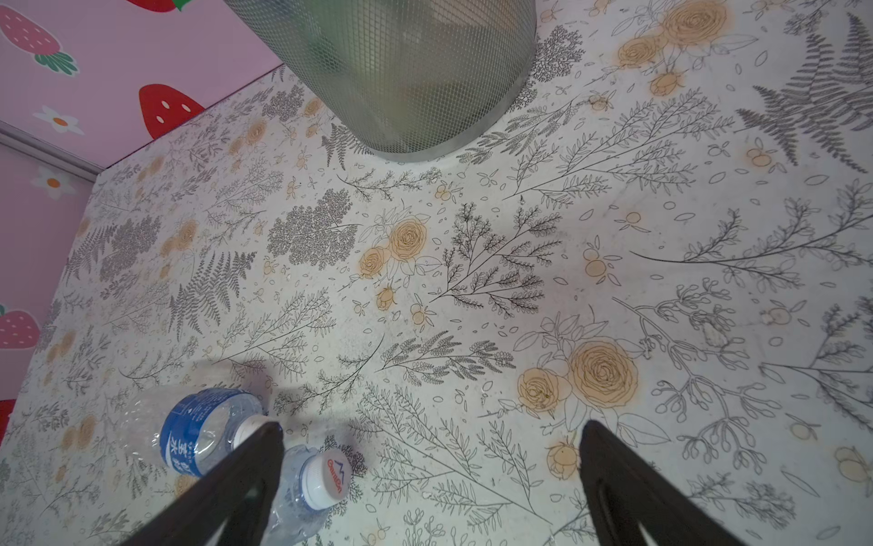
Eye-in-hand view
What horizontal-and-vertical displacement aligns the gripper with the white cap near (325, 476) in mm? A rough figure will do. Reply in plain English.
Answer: Move the gripper 73 millimetres to the left and 123 millimetres down.
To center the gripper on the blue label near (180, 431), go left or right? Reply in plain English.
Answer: For the blue label near (180, 431), it's left.
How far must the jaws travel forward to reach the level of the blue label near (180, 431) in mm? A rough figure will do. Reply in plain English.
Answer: 98 millimetres more.
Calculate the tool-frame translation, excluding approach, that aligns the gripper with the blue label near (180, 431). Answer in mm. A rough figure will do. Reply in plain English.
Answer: Aligning the claw with the blue label near (180, 431) in the end effector's frame takes 200 millimetres to the left and 128 millimetres down.
